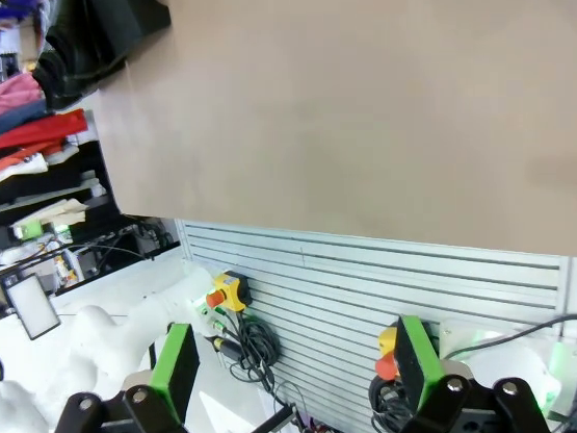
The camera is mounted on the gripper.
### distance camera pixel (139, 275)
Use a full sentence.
The depth of pixel (139, 275) is 1232 millimetres.

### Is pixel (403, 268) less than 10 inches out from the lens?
Nope

